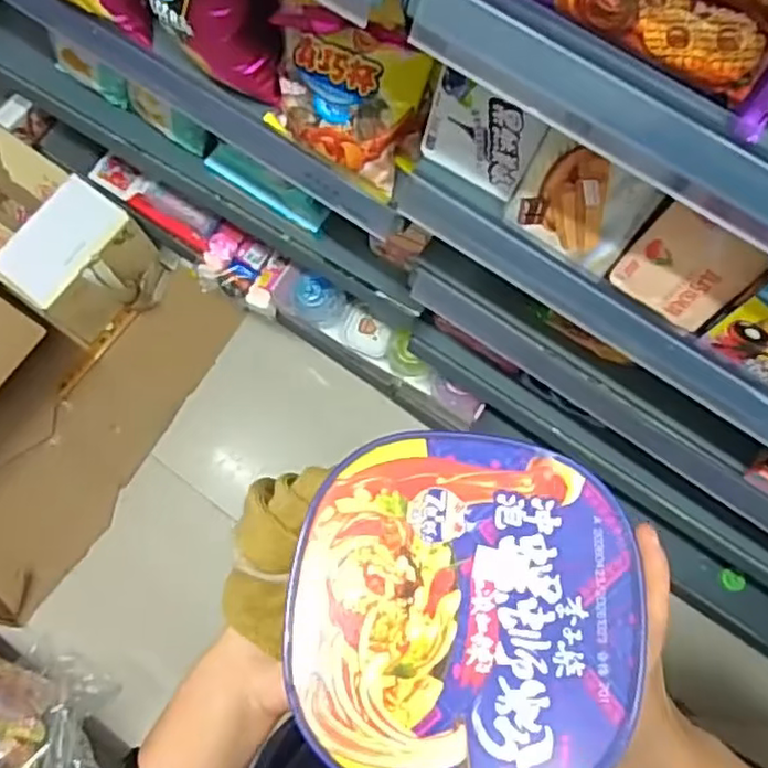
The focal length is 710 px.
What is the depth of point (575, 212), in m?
0.562
